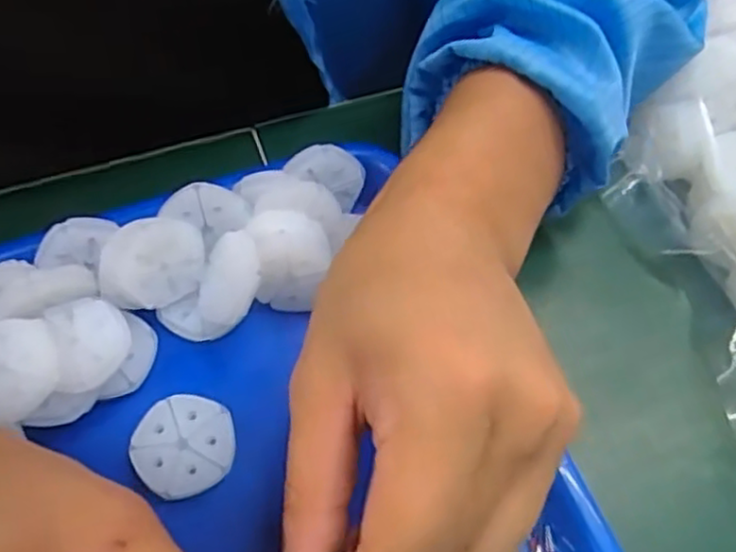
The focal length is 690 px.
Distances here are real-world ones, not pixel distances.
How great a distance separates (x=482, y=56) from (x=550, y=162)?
50 mm

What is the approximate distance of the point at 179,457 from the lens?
10.43 inches

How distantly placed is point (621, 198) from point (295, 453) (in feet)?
0.70

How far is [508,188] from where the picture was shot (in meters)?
0.25

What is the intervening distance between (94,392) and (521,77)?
0.674 ft

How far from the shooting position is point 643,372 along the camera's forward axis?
0.30 metres

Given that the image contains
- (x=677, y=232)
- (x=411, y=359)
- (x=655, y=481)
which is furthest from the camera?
(x=677, y=232)

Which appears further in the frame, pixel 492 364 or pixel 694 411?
pixel 694 411

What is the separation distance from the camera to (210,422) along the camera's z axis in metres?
0.27

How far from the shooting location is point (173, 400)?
27.3cm

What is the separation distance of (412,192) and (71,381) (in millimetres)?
144

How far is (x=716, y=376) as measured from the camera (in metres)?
0.29

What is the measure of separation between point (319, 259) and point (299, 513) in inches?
4.69

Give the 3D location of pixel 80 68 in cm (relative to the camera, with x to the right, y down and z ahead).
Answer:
(-14.0, -10.1, 33.9)

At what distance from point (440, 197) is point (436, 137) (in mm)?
35

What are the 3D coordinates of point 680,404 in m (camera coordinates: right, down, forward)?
(0.133, 0.055, 0.291)

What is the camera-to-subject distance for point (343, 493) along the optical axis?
197 millimetres

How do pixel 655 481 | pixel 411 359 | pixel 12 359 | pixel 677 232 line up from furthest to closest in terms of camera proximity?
pixel 677 232 > pixel 655 481 > pixel 12 359 > pixel 411 359

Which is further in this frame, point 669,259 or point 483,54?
point 669,259

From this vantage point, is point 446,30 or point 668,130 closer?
point 446,30

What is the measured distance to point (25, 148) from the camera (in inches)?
13.06

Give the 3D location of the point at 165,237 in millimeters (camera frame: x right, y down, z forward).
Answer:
(-81, -15, 277)

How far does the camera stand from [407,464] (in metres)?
0.17
